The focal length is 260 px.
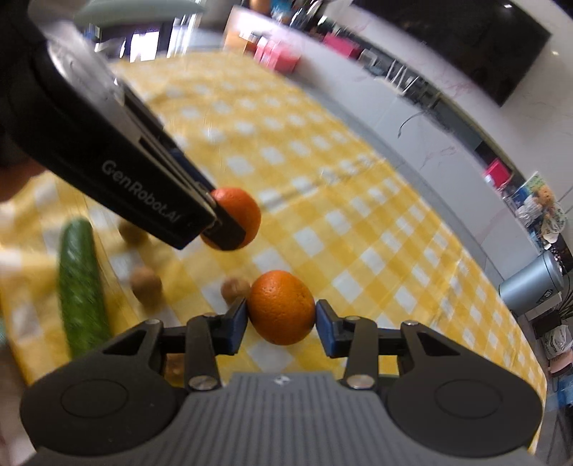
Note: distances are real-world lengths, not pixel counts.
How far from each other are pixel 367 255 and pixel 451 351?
9.88 inches

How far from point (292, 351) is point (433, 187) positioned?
5.174 ft

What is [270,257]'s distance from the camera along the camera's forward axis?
0.847 feet

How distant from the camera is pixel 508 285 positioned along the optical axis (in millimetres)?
1143

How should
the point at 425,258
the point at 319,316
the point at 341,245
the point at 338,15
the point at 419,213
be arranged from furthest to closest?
the point at 338,15
the point at 419,213
the point at 425,258
the point at 341,245
the point at 319,316

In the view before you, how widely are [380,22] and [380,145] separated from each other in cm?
96.5

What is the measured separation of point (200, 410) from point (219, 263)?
0.193 metres

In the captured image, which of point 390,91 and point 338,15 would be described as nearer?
point 390,91

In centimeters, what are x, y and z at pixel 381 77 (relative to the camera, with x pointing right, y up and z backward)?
(65.6, 107.7, -144.1)

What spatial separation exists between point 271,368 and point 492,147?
6.125 feet

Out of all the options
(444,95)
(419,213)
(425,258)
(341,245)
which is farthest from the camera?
(444,95)

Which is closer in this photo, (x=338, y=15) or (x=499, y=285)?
(x=499, y=285)

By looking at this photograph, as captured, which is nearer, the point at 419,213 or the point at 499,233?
the point at 419,213

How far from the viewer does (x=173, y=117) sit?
32.7cm

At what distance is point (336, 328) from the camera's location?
0.097m

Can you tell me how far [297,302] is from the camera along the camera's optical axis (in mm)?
123

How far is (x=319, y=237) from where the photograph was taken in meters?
0.296

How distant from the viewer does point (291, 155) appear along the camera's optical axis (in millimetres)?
365

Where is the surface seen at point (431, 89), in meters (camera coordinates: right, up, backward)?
(0.983, 0.998, -1.358)

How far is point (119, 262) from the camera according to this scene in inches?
7.76

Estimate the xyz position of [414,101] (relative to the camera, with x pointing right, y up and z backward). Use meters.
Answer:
(0.852, 0.896, -1.405)

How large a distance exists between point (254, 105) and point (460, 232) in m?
1.405

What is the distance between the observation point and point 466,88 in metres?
1.179
